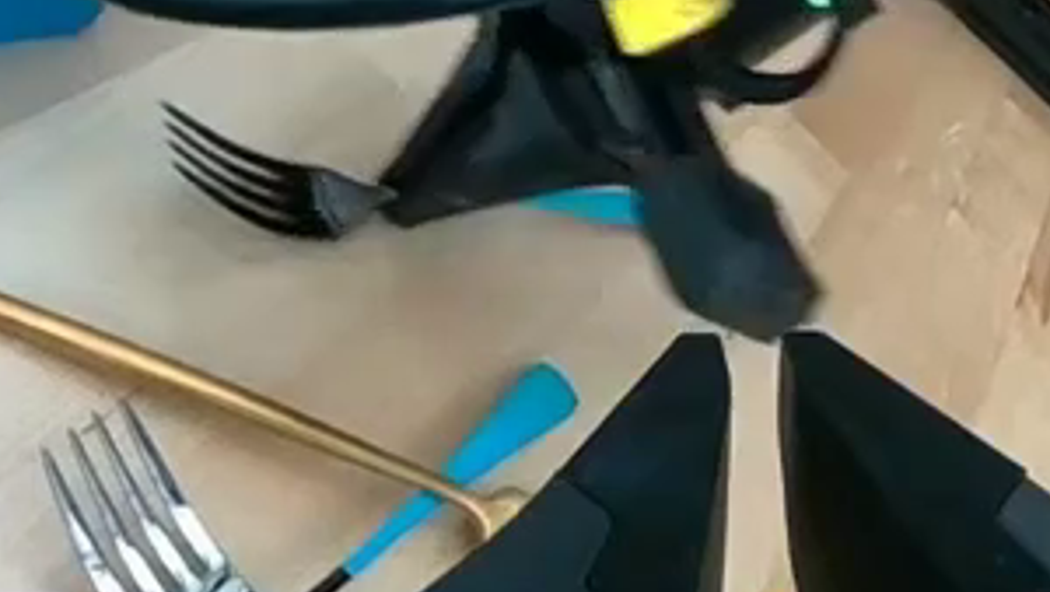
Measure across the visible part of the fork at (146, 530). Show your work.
Actual size ≈ 2.6 cm
Endpoints: (84, 572), (188, 502)
Apparent size = √((188 − 84)² + (572 − 502)²) = 125 px
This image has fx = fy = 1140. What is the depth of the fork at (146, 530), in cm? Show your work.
Depth = focal length × actual size ÷ apparent size = 1140 × 2.6 ÷ 125 = 23.7 cm
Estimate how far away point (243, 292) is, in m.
0.296
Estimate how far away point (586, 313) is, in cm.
35.8
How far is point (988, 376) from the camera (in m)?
0.458
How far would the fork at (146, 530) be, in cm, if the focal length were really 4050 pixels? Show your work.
Depth = focal length × actual size ÷ apparent size = 4050 × 2.6 ÷ 125 = 84.2 cm
